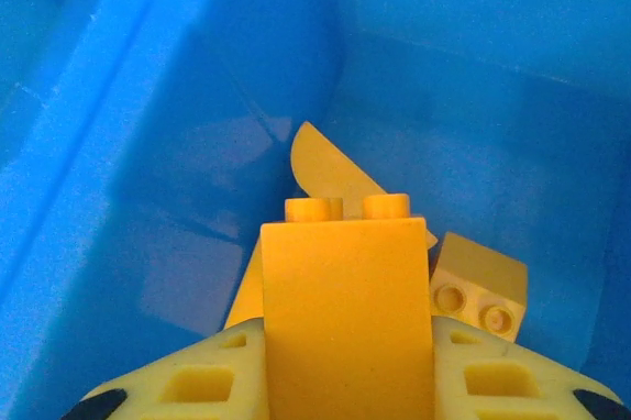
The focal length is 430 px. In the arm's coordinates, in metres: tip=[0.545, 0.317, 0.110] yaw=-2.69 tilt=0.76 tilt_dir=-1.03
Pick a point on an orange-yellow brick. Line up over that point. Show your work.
Orange-yellow brick: pixel (345, 312)
Going straight down, the gripper lands at: (349, 343)
Gap right in the image ~ 0.002 m
Gap up in the image ~ 0.006 m
Image right, in the arm's axes = (cos(yaw), sin(yaw)) = (cos(-2.69), sin(-2.69)) = (-0.900, -0.436)
Image up, in the arm's axes = (-sin(yaw), cos(yaw)) = (0.436, -0.900)
Move = gap right * image right + gap up * image up = 0.002 * (-0.900, -0.436) + 0.006 * (0.436, -0.900) = (0.001, -0.006) m
Target = tip + move = (0.545, 0.317) + (0.001, -0.006) = (0.546, 0.311) m
Length of the move = sqrt(0.001**2 + (-0.006)**2) = 0.006 m
Already lined up (within 0.02 m)? 0.006 < 0.02, so yes
